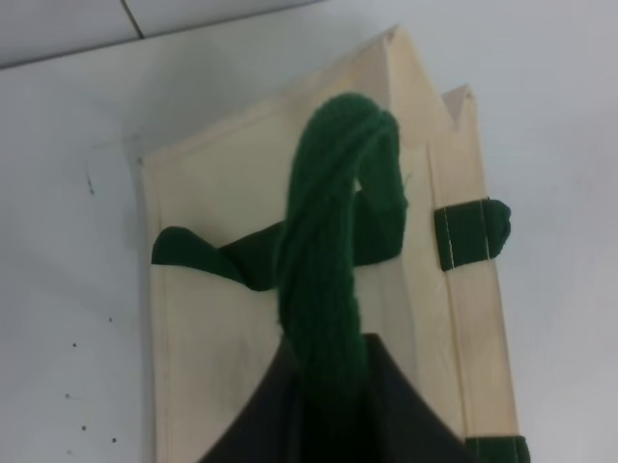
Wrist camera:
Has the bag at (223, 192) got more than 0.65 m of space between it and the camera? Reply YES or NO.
NO.
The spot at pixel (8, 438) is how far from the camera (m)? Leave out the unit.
0.431
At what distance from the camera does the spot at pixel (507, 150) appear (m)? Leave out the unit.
0.459
